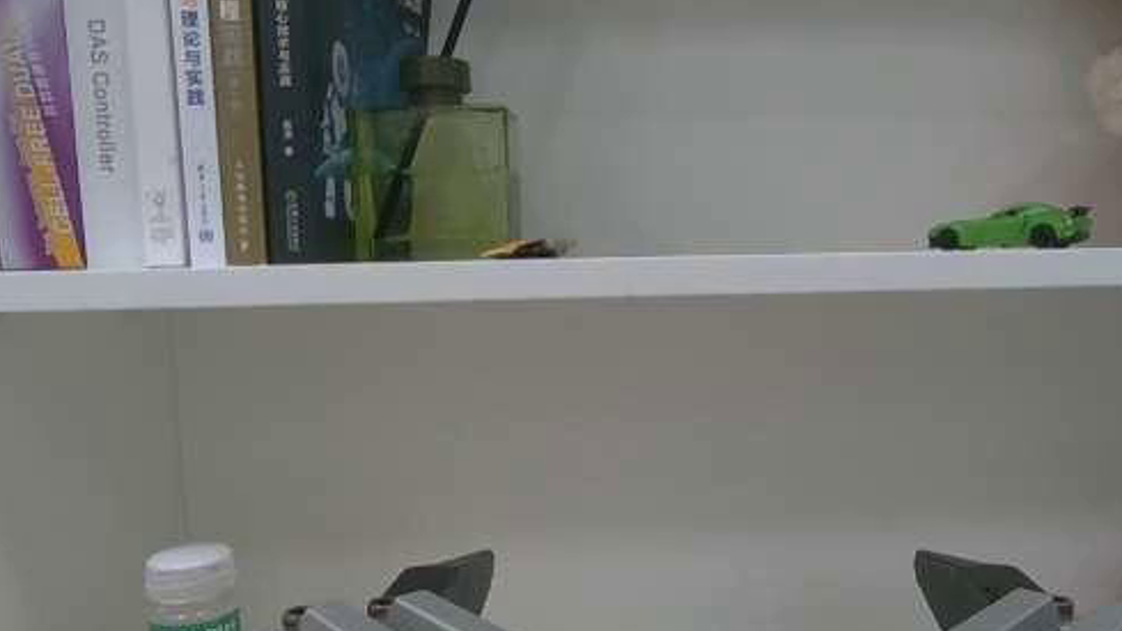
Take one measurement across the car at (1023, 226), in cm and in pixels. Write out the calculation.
Real size: about 7.9 cm
Edges: (935, 226), (1093, 226)
Size in the image = 1093 - 935 = 158 px
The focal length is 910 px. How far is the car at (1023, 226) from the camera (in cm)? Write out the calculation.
Depth = focal length * real size / size in the image = 910 * 7.9 / 158 = 45.5 cm
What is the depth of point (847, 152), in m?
0.66
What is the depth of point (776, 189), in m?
0.66
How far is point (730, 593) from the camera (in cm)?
68.6
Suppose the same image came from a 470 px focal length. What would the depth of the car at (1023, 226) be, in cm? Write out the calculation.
Depth = focal length * real size / size in the image = 470 * 7.9 / 158 = 23.5 cm
